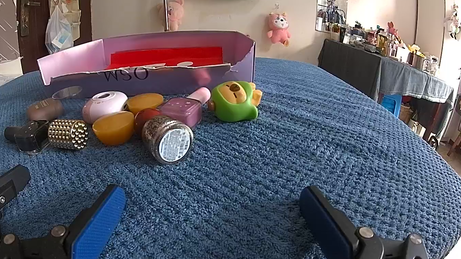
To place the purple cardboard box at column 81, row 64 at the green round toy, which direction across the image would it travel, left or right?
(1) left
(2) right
(2) right
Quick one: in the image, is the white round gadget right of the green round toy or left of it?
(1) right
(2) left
(2) left
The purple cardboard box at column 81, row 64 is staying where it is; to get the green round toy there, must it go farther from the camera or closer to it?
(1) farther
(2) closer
(1) farther
